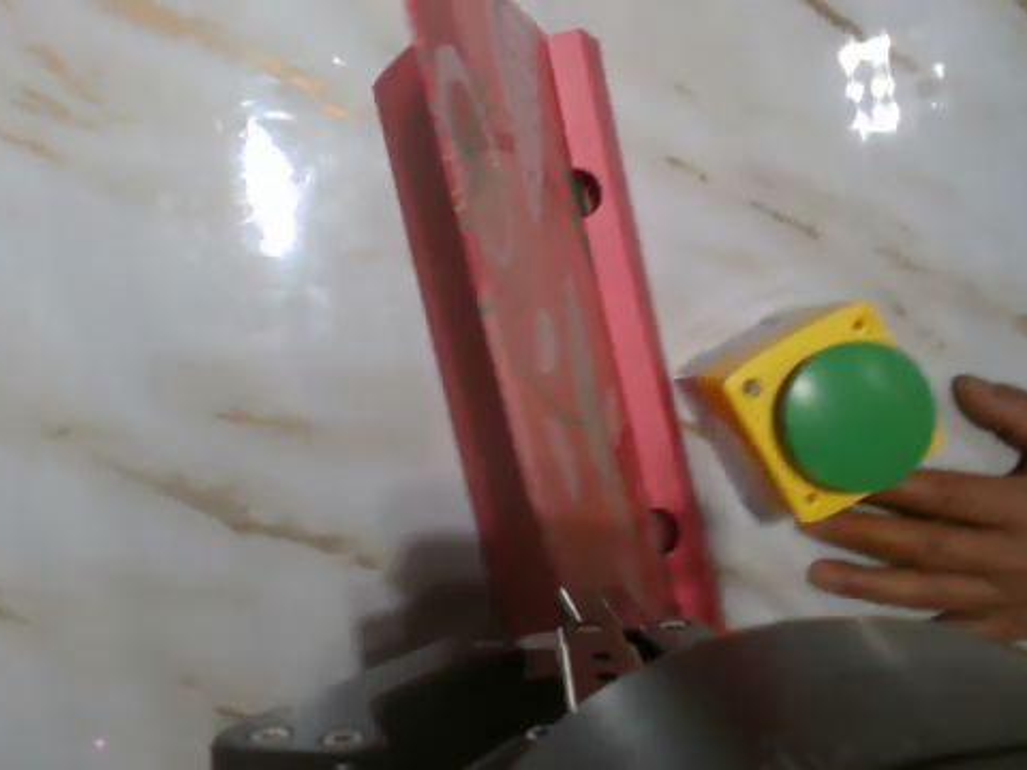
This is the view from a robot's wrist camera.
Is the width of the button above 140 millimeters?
Nope.
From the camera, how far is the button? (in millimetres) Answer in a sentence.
Along the camera's viewing axis, the button is 377 millimeters out.
